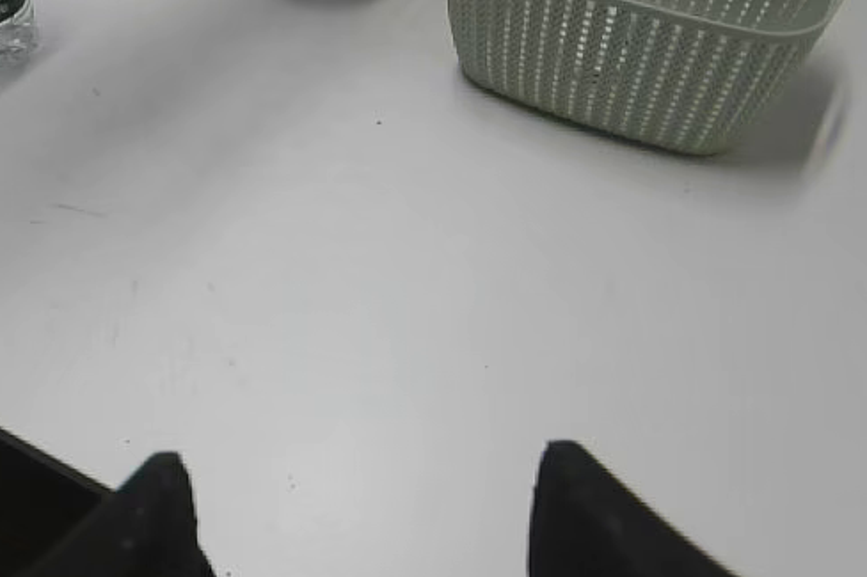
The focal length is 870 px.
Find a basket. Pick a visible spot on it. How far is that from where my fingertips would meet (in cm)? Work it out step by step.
Where the fingertips would meet: at (366, 515), depth ≈ 12.1 cm
Basket: at (652, 41), depth ≈ 43.8 cm
Forward = object depth − fingertip depth = 43.8 − 12.1 = 31.7 cm
Right of the fingertips ≈ 14.0 cm
Down from the fingertips ≈ -17.1 cm
Straight-line distance = √(forward² + right² + down²) = √(31.7² + 14.0² + (-17.1)²) = 38.6 cm
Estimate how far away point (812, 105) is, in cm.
52.0
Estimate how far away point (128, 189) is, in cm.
47.7
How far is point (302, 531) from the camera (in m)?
0.36
